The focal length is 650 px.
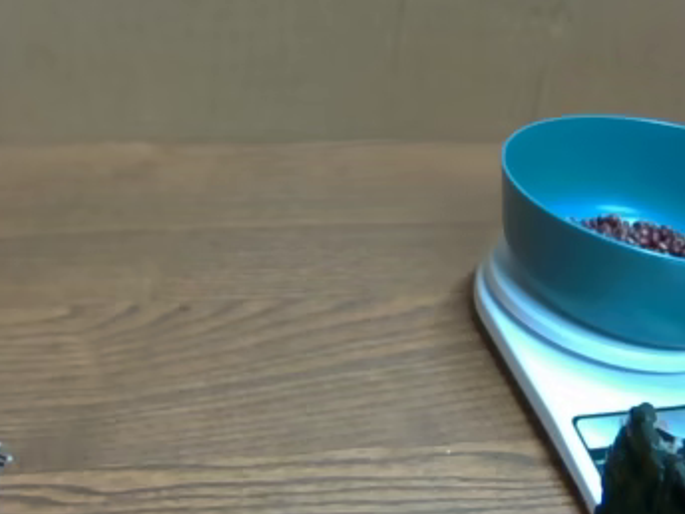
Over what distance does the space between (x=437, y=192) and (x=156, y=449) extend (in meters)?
0.323

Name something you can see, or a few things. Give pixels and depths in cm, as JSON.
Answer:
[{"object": "scale", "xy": [566, 371], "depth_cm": 33.2}]

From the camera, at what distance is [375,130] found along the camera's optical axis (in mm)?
623

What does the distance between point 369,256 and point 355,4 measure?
242 mm

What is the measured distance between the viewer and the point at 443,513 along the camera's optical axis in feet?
0.936

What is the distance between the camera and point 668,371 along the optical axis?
1.070 feet

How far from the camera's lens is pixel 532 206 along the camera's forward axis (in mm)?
314

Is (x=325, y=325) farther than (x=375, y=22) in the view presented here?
No

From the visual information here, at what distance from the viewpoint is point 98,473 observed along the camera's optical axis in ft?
0.946

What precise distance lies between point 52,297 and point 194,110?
256 millimetres

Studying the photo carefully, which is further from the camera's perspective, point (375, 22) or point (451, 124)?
point (451, 124)

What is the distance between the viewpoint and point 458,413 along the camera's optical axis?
13.18 inches

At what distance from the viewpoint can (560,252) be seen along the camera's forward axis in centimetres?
31.1

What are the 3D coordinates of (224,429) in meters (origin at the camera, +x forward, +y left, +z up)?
(0.314, 0.058, -0.083)

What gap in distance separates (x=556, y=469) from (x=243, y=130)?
413mm

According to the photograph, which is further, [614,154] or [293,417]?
[614,154]

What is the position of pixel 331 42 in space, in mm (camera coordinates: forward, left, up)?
(570, 10, 192)

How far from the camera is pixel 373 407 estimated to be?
0.333 meters
